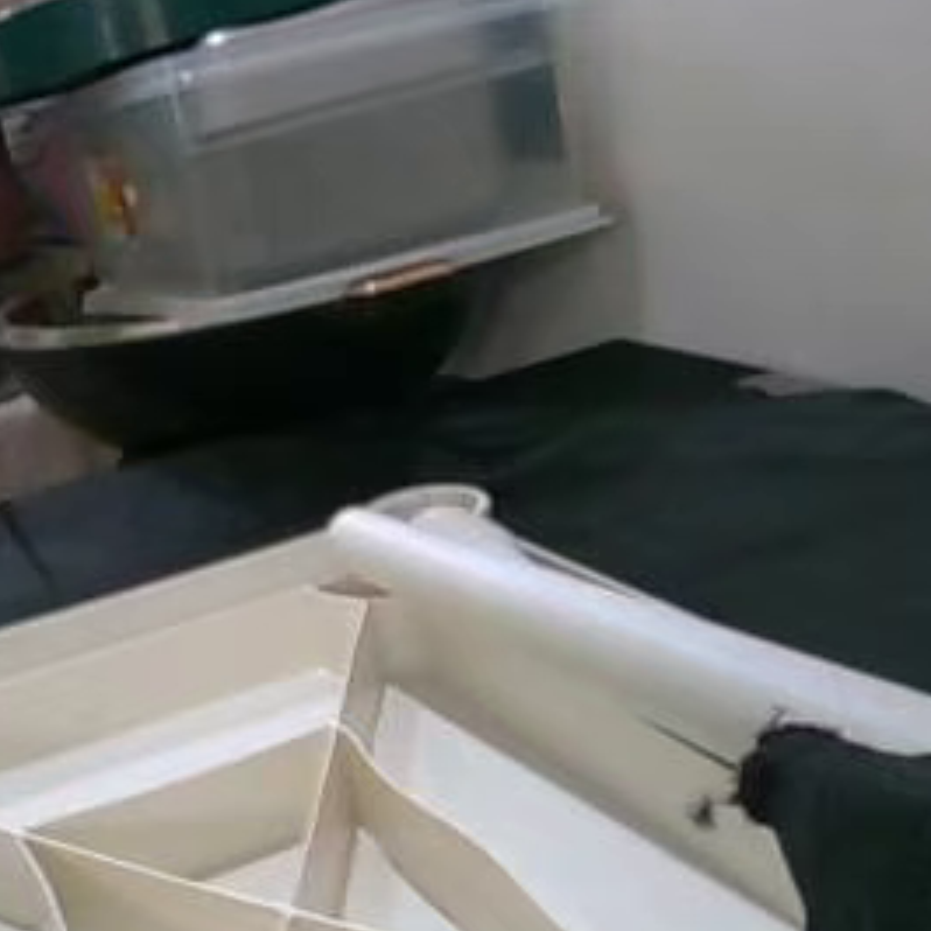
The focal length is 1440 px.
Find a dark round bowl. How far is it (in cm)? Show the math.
Pixel: (145, 386)
Edges: (17, 378), (447, 356)
Span in pixels = √((447 − 17)² + (378 − 356)²) = 431 px
True span ≈ 27.7 cm
Distance from the camera = focal length × true span ÷ span in pixels = 1440 × 27.7 ÷ 431 = 92.5 cm
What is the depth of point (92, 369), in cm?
89.4
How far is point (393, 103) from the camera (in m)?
0.83
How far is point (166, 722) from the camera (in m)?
0.54
